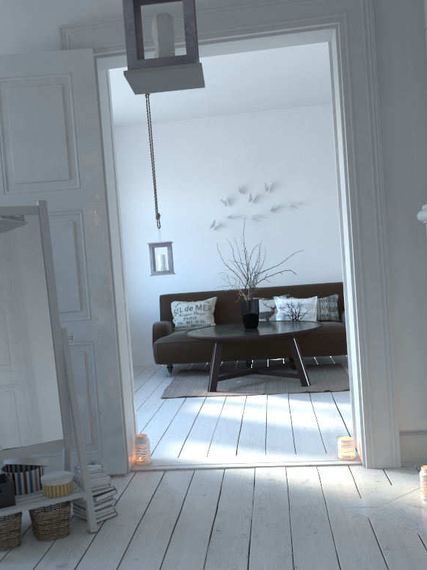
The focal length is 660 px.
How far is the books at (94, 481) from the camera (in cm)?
308.8
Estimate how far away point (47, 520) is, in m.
2.899
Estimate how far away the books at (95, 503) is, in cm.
310.3
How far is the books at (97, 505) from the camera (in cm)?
309.9
